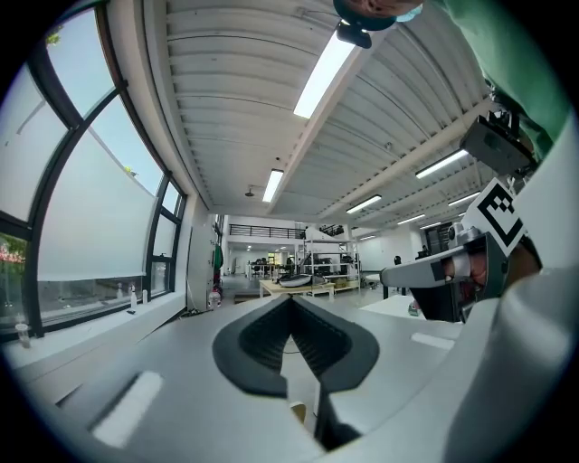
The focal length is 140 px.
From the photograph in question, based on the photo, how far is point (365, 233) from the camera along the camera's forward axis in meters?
4.77

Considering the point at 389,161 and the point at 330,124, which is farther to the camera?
the point at 389,161

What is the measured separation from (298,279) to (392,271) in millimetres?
1795

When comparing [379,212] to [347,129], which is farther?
[379,212]

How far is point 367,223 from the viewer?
15.368 feet

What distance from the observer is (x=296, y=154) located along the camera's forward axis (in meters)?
2.03

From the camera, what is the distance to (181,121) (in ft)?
4.29

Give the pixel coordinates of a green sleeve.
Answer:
(533, 81)

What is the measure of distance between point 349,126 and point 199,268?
365.3 cm

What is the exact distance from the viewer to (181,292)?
7.317ft

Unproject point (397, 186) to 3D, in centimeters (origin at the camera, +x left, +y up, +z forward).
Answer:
(-288.7, 113.5, 295.1)

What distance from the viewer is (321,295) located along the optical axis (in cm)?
407.4

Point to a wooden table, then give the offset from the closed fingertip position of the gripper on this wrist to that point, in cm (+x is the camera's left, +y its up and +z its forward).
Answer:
(294, 288), offset (-8.1, -73.4, 165.0)

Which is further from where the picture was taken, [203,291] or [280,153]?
[203,291]

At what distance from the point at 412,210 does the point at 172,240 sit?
729.2 centimetres

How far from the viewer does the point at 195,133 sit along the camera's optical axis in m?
1.58

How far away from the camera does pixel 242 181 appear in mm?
2945

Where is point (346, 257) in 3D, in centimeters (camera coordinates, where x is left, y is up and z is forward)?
(-203.8, -96.8, 453.4)

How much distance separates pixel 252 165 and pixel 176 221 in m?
1.95
